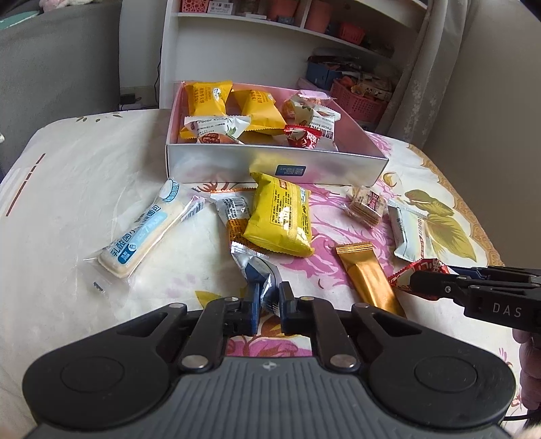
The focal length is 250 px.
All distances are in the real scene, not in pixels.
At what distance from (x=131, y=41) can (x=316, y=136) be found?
0.987 m

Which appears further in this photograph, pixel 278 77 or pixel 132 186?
pixel 278 77

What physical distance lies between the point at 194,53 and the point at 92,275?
110.1 centimetres

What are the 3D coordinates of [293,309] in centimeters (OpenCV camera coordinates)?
(1.1, 3.4, 10.4)

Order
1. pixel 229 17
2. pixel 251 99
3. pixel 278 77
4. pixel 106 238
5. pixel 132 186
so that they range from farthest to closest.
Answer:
pixel 278 77 → pixel 229 17 → pixel 251 99 → pixel 132 186 → pixel 106 238

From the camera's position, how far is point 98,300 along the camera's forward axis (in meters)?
0.147

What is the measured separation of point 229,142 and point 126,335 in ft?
0.663

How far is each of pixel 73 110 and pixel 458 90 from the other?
1275 millimetres

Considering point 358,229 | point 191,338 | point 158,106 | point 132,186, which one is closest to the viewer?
point 191,338

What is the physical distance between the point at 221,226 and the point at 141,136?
0.176 meters

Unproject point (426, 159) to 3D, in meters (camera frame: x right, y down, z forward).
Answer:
(0.332, -0.147, 0.439)

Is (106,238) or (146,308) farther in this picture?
(106,238)

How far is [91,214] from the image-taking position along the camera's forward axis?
0.189 m

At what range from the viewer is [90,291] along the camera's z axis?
0.148 meters

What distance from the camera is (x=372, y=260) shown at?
0.693ft

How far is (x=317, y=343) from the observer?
0.229 ft

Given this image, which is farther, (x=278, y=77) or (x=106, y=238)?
(x=278, y=77)

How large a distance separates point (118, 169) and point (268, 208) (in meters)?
0.170

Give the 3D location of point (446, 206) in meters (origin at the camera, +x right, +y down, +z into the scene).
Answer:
(0.290, -0.038, 0.335)

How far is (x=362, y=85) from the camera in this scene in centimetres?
78.4

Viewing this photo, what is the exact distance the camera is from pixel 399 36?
0.762 m

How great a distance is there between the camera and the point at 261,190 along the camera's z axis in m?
0.212

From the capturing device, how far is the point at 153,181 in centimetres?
23.1
